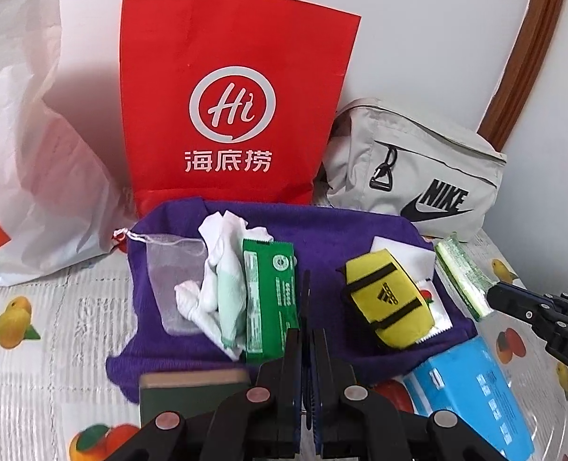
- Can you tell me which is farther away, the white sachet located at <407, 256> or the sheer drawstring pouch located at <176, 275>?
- the white sachet
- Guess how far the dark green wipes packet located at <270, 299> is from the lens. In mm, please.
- ~269mm
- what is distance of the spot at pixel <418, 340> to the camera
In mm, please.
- ~242mm
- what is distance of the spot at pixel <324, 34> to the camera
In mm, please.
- ~232mm
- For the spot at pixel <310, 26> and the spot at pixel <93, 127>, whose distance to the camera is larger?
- the spot at pixel <93, 127>
